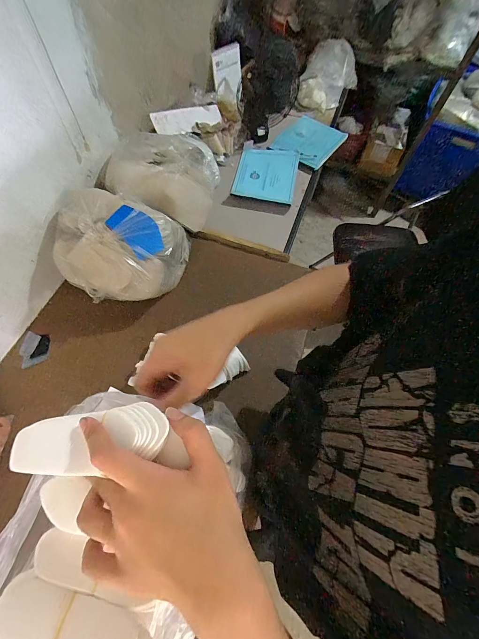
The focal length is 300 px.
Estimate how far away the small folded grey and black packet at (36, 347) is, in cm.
78.6
